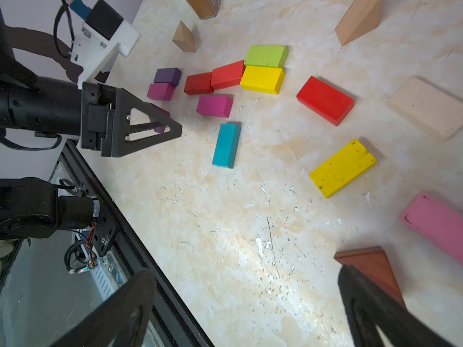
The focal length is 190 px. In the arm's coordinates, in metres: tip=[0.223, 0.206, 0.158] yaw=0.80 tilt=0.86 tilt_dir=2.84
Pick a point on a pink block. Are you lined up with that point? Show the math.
Pink block: pixel (456, 234)
Where the gripper would land if it went straight down: (308, 249)
Gap right in the picture ~ 0.122 m
Gap up in the picture ~ 0.018 m
Picture right, in the arm's axes = (cos(yaw), sin(yaw)) = (cos(0.80), sin(0.80)) = (0.697, 0.717)
Picture up, in the arm's axes = (-sin(yaw), cos(yaw)) = (-0.717, 0.697)
Move = gap right * picture right + gap up * picture up = 0.122 * (0.697, 0.717) + 0.018 * (-0.717, 0.697) = (0.072, 0.100) m
Goal = tip + move = (0.223, 0.206) + (0.072, 0.100) = (0.295, 0.306) m
Length of the move = sqrt(0.072**2 + 0.100**2) = 0.123 m
Lined up (within 0.02 m)? 0.123 >= 0.02, so no
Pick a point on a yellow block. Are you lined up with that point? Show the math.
Yellow block: pixel (352, 160)
Where the gripper would land if it went straight down: (308, 249)
Gap right in the picture ~ 0.056 m
Gap up in the picture ~ 0.086 m
Picture right, in the arm's axes = (cos(yaw), sin(yaw)) = (cos(0.80), sin(0.80)) = (0.697, 0.717)
Picture up, in the arm's axes = (-sin(yaw), cos(yaw)) = (-0.717, 0.697)
Move = gap right * picture right + gap up * picture up = 0.056 * (0.697, 0.717) + 0.086 * (-0.717, 0.697) = (-0.023, 0.100) m
Goal = tip + move = (0.223, 0.206) + (-0.023, 0.100) = (0.200, 0.306) m
Length of the move = sqrt((-0.023)**2 + 0.100**2) = 0.103 m
Lined up (within 0.02 m)? 0.103 >= 0.02, so no
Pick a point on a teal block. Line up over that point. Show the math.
Teal block: pixel (230, 130)
Where the gripper would land if it went straight down: (308, 249)
Gap right in the picture ~ -0.096 m
Gap up in the picture ~ 0.151 m
Picture right, in the arm's axes = (cos(yaw), sin(yaw)) = (cos(0.80), sin(0.80)) = (0.697, 0.717)
Picture up, in the arm's axes = (-sin(yaw), cos(yaw)) = (-0.717, 0.697)
Move = gap right * picture right + gap up * picture up = -0.096 * (0.697, 0.717) + 0.151 * (-0.717, 0.697) = (-0.175, 0.036) m
Goal = tip + move = (0.223, 0.206) + (-0.175, 0.036) = (0.048, 0.242) m
Length of the move = sqrt((-0.175)**2 + 0.036**2) = 0.179 m
Lined up before moving (within 0.02 m)? 0.179 >= 0.02, so no
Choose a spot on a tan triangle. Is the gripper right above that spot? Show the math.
Tan triangle: pixel (359, 20)
Where the gripper would land if it went straight down: (308, 249)
Gap right in the picture ~ 0.084 m
Gap up in the picture ~ 0.235 m
Picture right, in the arm's axes = (cos(yaw), sin(yaw)) = (cos(0.80), sin(0.80)) = (0.697, 0.717)
Picture up, in the arm's axes = (-sin(yaw), cos(yaw)) = (-0.717, 0.697)
Move = gap right * picture right + gap up * picture up = 0.084 * (0.697, 0.717) + 0.235 * (-0.717, 0.697) = (-0.110, 0.224) m
Goal = tip + move = (0.223, 0.206) + (-0.110, 0.224) = (0.113, 0.430) m
Length of the move = sqrt((-0.110)**2 + 0.224**2) = 0.250 m
Lined up (within 0.02 m)? 0.250 >= 0.02, so no
